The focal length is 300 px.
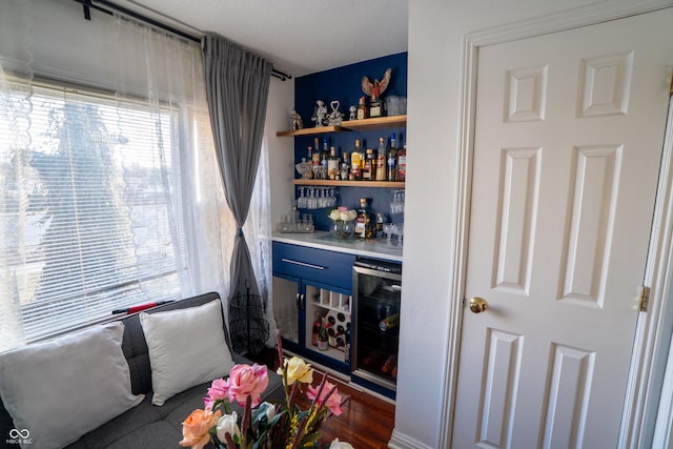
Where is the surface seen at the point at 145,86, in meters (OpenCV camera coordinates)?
(-1.14, -0.82, 1.77)

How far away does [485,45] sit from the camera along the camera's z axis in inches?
49.6

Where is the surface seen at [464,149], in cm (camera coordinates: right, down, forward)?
(57, -33, 133)

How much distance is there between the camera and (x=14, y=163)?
1.34 m

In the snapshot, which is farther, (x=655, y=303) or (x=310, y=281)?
(x=310, y=281)

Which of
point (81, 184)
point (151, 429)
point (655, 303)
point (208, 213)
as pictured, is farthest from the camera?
point (208, 213)

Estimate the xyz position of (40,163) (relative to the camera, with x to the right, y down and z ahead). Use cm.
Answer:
(-143, -29, 143)

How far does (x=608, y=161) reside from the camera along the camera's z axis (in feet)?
3.64

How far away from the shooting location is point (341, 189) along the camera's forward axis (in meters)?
2.65

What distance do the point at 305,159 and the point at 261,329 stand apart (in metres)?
1.53

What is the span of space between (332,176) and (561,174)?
63.9 inches

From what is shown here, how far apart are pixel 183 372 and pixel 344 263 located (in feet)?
3.69

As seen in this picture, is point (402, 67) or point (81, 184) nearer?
point (81, 184)

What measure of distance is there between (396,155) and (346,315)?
1.34 m

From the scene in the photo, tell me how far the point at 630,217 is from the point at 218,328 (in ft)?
6.35

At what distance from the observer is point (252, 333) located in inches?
93.5

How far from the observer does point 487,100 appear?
4.20 feet

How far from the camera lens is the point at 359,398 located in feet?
6.88

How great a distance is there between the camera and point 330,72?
8.40ft

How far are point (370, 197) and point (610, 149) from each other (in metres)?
1.58

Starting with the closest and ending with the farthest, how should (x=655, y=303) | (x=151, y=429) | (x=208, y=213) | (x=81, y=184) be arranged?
(x=655, y=303) → (x=151, y=429) → (x=81, y=184) → (x=208, y=213)

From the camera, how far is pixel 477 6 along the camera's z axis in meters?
1.25

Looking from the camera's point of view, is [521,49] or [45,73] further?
[45,73]
